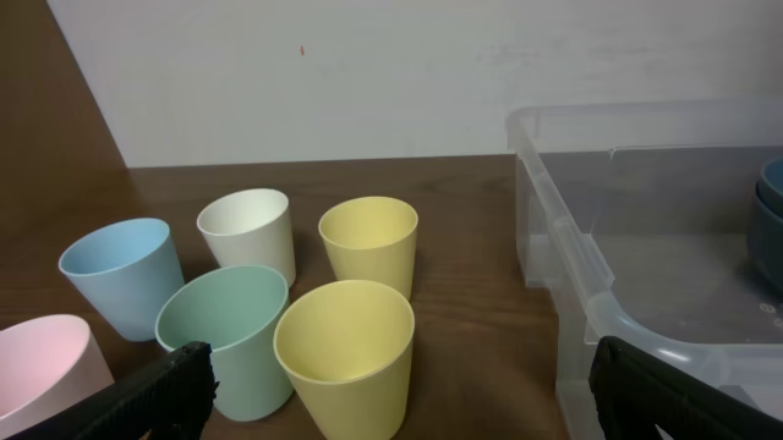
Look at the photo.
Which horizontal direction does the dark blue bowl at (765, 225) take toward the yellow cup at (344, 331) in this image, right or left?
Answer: Left.
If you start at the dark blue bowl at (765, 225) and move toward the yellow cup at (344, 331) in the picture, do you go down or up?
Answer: Down.
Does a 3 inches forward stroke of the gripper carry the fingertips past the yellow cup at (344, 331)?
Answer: No.
